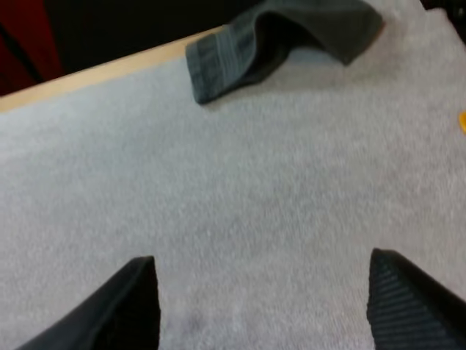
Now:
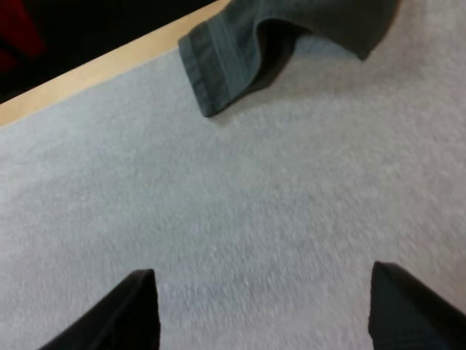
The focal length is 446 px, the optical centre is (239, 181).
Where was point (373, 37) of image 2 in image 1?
[357, 48]
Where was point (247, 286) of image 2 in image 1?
[208, 238]
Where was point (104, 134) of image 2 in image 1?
[102, 117]
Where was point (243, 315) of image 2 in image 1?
[199, 263]
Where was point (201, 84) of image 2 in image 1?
[200, 77]
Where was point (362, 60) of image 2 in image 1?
[345, 66]
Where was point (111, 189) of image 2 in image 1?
[97, 158]
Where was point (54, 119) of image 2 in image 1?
[59, 106]
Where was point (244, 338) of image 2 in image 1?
[195, 283]
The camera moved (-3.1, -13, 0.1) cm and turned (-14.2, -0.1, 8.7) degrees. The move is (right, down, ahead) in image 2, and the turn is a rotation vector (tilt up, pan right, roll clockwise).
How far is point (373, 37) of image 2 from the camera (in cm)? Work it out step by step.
Match in image 1: (357, 48)
Lens distortion: small
With the camera's turn undone = (357, 48) rotated by (14.2, 0.1, -8.7) degrees = (339, -104)
Disparity in y = -104 - 37 = -141 px
Pixels from centre = -104 - 181 = -285 px
Depth = (focal length * move down - pixels from centre * move ahead) / disparity = (446 * (-13) - (-285) * 0.1) / (-141) = (-5798 - (-28.5)) / (-141) = -5769.5 / (-141) = 40.9 cm
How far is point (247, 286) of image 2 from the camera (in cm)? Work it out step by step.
Match in image 1: (208, 238)
Lens distortion: small
With the camera's turn undone = (208, 238) rotated by (14.2, 0.1, -8.7) degrees = (209, 131)
Disparity in y = 131 - 286 = -155 px
Pixels from centre = 131 - 181 = -50 px
Depth = (focal length * move down - pixels from centre * move ahead) / disparity = (446 * (-13) - (-50) * 0.1) / (-155) = (-5798 - (-5)) / (-155) = -5793 / (-155) = 37.4 cm
